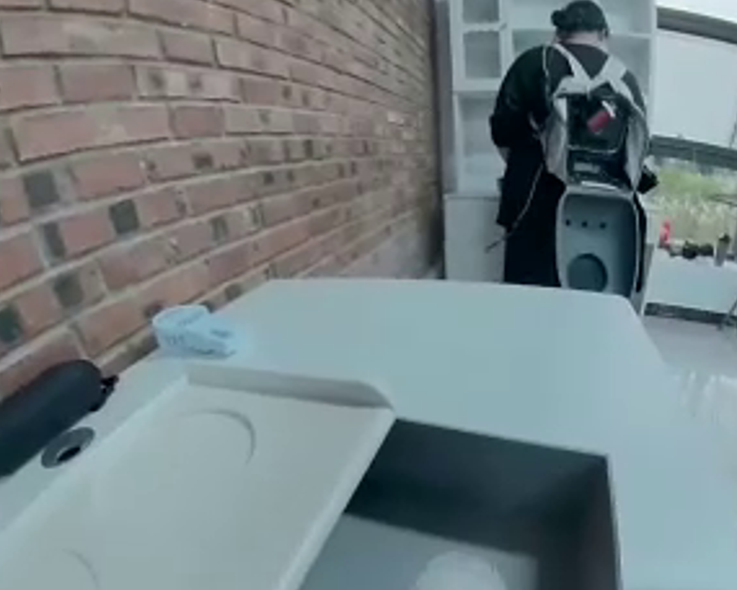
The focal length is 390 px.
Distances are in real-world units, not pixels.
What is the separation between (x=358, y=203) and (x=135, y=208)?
788 millimetres

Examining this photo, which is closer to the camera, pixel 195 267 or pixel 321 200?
pixel 195 267

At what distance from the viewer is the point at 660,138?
2.248 metres

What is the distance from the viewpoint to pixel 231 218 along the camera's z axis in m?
0.691

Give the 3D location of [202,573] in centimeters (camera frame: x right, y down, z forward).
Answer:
(-5.9, 8.8, 10.4)

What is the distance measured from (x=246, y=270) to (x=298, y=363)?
1.226 ft

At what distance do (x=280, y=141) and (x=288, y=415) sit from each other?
76.4cm

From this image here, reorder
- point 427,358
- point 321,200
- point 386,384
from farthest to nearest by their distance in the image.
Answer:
1. point 321,200
2. point 427,358
3. point 386,384

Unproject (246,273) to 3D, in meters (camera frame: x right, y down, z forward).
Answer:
(-0.220, -0.045, 0.727)

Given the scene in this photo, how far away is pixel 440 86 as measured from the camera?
7.318ft

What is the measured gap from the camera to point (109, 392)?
15.28 inches

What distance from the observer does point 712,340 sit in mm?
1835

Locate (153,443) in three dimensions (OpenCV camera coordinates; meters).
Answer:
(-0.111, 0.068, 0.177)

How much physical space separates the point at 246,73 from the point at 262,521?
0.794 metres

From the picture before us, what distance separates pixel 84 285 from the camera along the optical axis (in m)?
0.428

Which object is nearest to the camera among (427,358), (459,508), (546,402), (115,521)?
(115,521)

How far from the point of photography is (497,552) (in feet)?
0.520

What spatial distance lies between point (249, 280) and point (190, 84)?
341 millimetres

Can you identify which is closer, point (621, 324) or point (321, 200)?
point (621, 324)

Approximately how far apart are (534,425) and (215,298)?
1.782ft

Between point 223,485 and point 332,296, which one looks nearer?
point 223,485

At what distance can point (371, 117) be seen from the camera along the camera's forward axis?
131.4 cm

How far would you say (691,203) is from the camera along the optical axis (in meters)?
2.274
